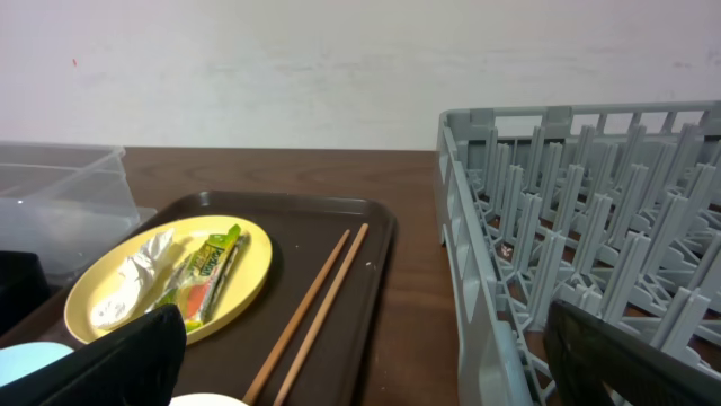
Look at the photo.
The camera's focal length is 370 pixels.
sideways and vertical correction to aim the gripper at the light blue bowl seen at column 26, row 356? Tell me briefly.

Just 22.4 centimeters to the left and 12.7 centimeters down.

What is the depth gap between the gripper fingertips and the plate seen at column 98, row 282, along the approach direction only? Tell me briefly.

Approx. 21.8 centimeters.

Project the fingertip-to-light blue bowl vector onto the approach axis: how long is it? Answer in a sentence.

I'd say 10.6 centimeters.

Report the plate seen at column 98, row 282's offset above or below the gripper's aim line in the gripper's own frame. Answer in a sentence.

The up/down offset of the plate seen at column 98, row 282 from the tool axis, in the gripper's frame, is 15.0 centimeters down.

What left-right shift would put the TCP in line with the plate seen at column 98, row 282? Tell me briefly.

25.7 centimeters to the left, approximately.

